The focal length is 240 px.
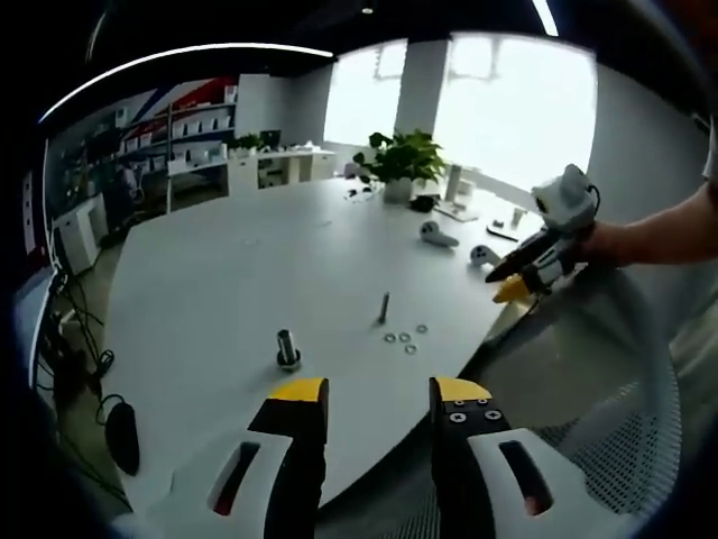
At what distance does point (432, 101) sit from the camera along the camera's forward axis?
7.597 ft

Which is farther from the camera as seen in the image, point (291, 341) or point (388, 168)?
point (388, 168)

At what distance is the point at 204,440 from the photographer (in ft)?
0.595

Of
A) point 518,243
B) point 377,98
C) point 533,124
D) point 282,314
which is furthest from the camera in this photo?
point 377,98

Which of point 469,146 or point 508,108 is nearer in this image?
point 508,108

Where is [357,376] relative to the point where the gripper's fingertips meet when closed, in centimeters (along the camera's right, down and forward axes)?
(-2.4, 9.4, 19.2)

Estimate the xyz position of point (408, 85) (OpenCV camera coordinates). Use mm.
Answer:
(433, -2483, 2386)

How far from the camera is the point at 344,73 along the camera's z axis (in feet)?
10.377

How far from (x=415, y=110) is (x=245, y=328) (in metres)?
3.162

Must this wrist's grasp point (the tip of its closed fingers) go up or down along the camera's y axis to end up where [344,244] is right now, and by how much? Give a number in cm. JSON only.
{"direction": "up", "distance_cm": 13.5}

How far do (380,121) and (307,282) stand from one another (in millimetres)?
3620

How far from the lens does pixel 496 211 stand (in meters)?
1.321

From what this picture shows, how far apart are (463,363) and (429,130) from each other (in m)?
2.943

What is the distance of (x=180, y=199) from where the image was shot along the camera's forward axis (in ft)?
10.284

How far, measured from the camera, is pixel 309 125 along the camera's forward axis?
4206mm

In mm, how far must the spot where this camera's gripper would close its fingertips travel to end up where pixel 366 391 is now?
205

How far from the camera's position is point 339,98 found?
3.443 meters

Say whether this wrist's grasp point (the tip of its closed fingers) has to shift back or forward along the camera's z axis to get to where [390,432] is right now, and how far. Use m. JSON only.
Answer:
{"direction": "forward", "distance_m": 0.124}

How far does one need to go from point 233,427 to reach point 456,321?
16.37 inches

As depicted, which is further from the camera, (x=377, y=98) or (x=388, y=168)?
(x=377, y=98)

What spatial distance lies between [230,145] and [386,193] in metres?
3.154

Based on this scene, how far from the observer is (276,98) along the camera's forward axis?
4.155 meters

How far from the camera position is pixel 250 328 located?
0.357 metres

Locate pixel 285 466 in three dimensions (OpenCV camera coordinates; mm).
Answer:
(-26, 54, 48)

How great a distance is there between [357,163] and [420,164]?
11.36 inches

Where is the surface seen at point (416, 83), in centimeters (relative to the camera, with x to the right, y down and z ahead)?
(52.6, -246.5, 230.9)

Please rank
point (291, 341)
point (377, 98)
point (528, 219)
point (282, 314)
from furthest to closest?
point (377, 98), point (528, 219), point (282, 314), point (291, 341)
